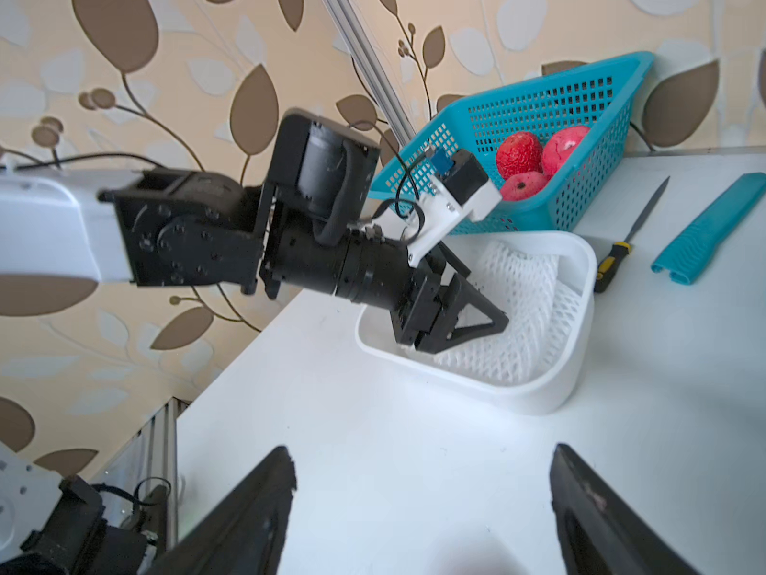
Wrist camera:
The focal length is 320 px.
### you're the gripper. is the screwdriver located at (613, 261) less than 20 inches from your fingertips?
Yes.

### How far is the ribbed teal strip located at (715, 229) from the fingertips, broken down into sideways, up-down and forward-back? No need to be exact. Say it as you would aloud.
Right ten inches, up zero inches, forward eight inches.

